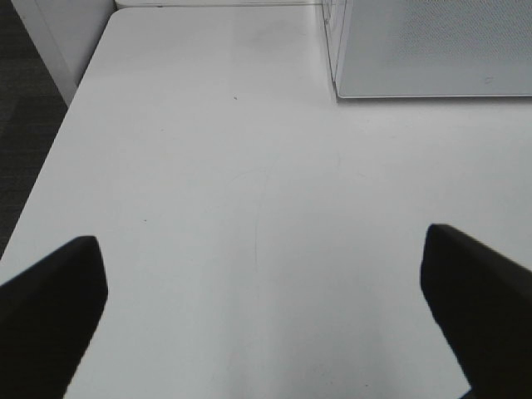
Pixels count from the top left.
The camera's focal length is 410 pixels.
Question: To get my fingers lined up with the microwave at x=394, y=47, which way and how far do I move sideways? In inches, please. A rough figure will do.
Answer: right 6

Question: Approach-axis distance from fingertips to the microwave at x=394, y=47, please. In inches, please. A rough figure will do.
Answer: 15

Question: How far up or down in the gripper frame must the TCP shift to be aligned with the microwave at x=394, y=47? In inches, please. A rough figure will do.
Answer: up 2

